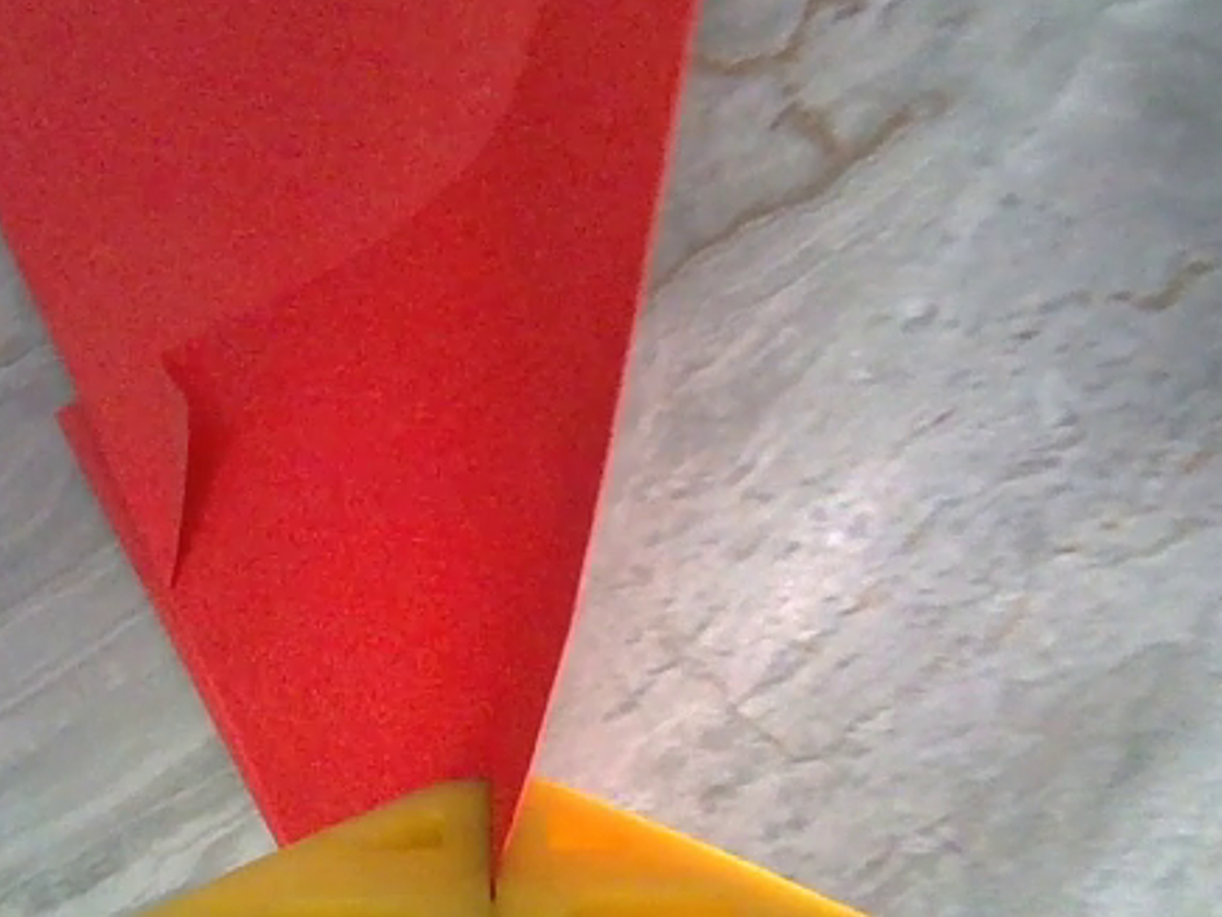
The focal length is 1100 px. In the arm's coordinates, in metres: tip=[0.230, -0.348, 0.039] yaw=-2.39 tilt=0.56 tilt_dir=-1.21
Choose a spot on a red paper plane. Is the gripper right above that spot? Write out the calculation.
Red paper plane: pixel (374, 290)
Spot straight below the gripper: (435, 780)
Error right in the image: about -0.007 m
Error up in the image: about 0.051 m
Image right, in the arm's axes = (cos(yaw), sin(yaw)) = (cos(-2.39), sin(-2.39)) = (-0.731, -0.683)
Image up, in the arm's axes = (-sin(yaw), cos(yaw)) = (0.683, -0.731)
Move = error right * image right + error up * image up = -0.007 * (-0.731, -0.683) + 0.051 * (0.683, -0.731) = (0.040, -0.032) m
New position = tip + move = (0.230, -0.348) + (0.040, -0.032) = (0.270, -0.380) m
Length of the move = sqrt(0.040^2 + (-0.032)^2) = 0.051 m
Lined up (within 0.02 m)? 0.051 >= 0.02, so no
